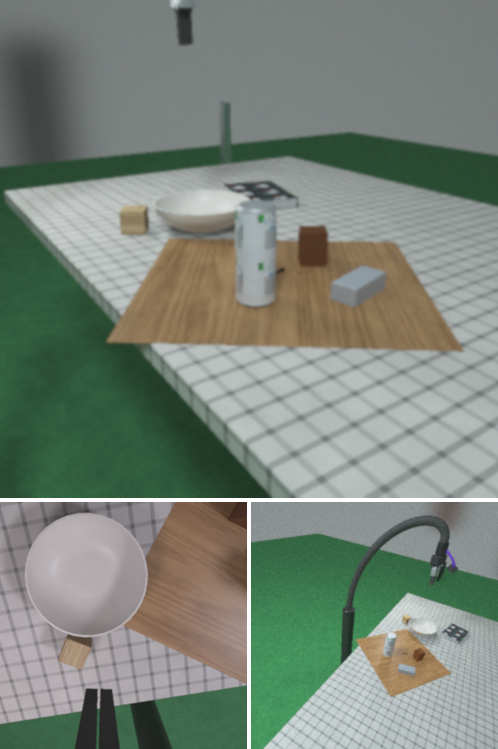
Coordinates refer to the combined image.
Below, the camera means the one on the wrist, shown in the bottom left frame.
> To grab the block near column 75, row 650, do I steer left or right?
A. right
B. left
B
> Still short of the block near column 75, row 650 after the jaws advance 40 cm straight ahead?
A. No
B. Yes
A
